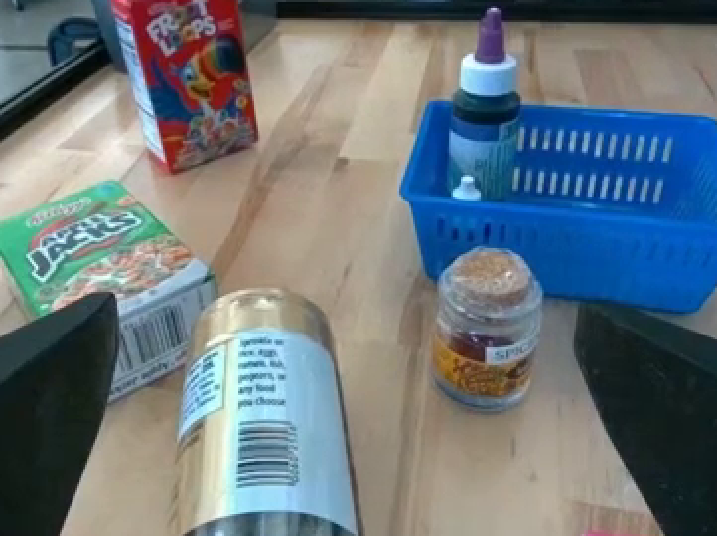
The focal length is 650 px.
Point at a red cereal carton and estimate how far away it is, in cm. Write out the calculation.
Pixel: (183, 62)
Edges: (132, 82), (244, 54)
Size in pixels = √((244 - 132)² + (82 - 54)²) = 115 px
True size ≈ 8.8 cm
Distance from the camera = focal length × true size / size in pixels = 650 × 8.8 / 115 = 49.7 cm
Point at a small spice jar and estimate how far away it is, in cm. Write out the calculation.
Pixel: (489, 330)
Edges: (479, 407), (495, 249)
Size in pixels = √((495 - 479)² + (407 - 249)²) = 159 px
True size ≈ 7.3 cm
Distance from the camera = focal length × true size / size in pixels = 650 × 7.3 / 159 = 29.8 cm
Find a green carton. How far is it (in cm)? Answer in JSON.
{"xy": [98, 253], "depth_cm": 35.0}
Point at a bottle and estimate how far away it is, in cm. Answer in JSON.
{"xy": [485, 116], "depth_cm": 37.9}
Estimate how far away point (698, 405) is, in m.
0.080
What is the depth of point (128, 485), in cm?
28.3
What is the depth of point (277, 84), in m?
0.648
